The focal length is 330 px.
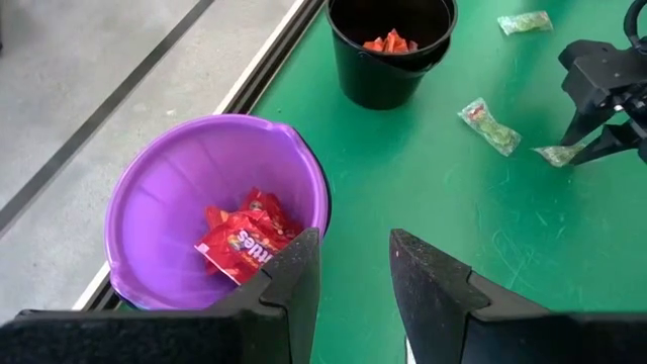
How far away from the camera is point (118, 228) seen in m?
0.247

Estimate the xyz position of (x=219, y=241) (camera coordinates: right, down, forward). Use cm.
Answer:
(-9.9, 5.2, 30.4)

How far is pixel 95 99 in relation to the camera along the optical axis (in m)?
1.531

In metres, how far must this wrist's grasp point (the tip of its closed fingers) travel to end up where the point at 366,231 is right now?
0.271

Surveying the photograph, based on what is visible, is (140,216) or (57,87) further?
(57,87)

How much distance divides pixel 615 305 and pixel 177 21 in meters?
2.043

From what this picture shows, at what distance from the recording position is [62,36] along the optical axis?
1.712 meters

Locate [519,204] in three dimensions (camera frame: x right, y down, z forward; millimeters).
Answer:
(227, 23, 384)

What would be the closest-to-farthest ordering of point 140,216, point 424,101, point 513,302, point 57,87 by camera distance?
point 513,302 → point 140,216 → point 424,101 → point 57,87

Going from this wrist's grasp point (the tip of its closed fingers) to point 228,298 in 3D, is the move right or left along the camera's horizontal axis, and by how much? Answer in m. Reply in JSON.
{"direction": "left", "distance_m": 0.029}

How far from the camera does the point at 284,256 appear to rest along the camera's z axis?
0.082m

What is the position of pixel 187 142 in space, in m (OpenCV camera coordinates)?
(-0.122, -0.038, 0.288)

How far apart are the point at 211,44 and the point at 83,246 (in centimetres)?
109.1

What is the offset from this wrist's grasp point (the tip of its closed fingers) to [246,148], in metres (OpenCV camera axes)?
(-0.086, -0.054, 0.200)

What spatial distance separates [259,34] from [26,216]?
4.244ft

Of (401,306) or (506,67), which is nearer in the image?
(401,306)

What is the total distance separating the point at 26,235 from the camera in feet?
4.130

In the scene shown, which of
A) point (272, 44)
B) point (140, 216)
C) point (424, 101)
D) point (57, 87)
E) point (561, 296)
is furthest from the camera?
point (57, 87)

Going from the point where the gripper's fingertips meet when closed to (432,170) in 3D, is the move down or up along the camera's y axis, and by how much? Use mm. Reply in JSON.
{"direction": "up", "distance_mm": 38}

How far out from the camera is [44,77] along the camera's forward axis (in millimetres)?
1600

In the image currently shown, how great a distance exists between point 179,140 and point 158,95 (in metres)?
1.464

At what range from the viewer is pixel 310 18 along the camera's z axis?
515 mm

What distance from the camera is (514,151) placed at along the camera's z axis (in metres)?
0.413

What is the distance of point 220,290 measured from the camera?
320 mm

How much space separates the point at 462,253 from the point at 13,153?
1.863 m

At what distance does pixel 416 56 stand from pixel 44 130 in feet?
5.814

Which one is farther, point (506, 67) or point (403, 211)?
point (506, 67)
